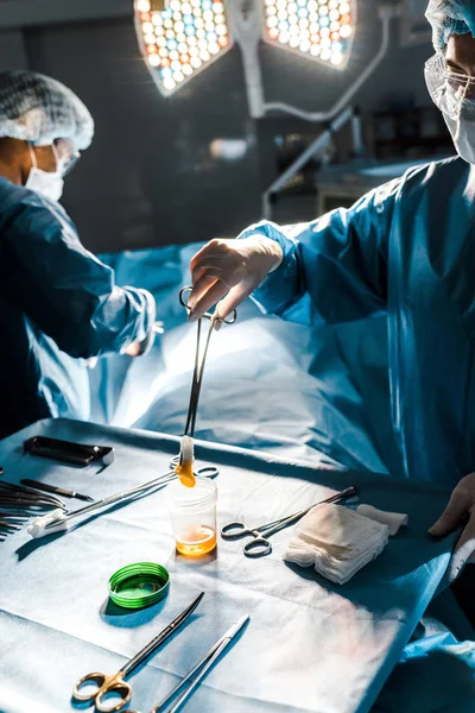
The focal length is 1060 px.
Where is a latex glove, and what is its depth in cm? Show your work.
Position in the image: (229, 273)
Edges: (189, 304), (273, 240)
Size in pixels = √((273 - 189)² + (304 - 240)²) = 106 px
Actual size ≈ 12.8 cm
Depth = focal length × actual size / size in pixels = 1060 × 12.8 / 106 = 128.0 cm
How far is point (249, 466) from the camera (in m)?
1.28
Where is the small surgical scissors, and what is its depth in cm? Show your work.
Position in the image: (273, 527)
Edges: (223, 538), (356, 490)
Size in pixels = √((356 - 223)² + (538 - 490)²) = 141 px
Actual size ≈ 15.3 cm
Depth = focal length × actual size / size in pixels = 1060 × 15.3 / 141 = 115.0 cm
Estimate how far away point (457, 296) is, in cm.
130.6
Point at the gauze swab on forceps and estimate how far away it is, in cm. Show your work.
Position in the image: (63, 521)
Edges: (27, 530), (213, 466)
Size in pixels = √((213 - 27)² + (530 - 466)²) = 197 px
Actual size ≈ 21.6 cm
Depth = focal length × actual size / size in pixels = 1060 × 21.6 / 197 = 116.2 cm
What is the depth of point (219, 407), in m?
1.68
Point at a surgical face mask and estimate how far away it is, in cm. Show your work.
Position in the image: (45, 178)
Edges: (30, 144), (54, 200)
Size in pixels = √((54 - 30)² + (200 - 144)²) = 61 px
Actual size ≈ 10.1 cm
Depth = focal length × actual size / size in pixels = 1060 × 10.1 / 61 = 175.5 cm
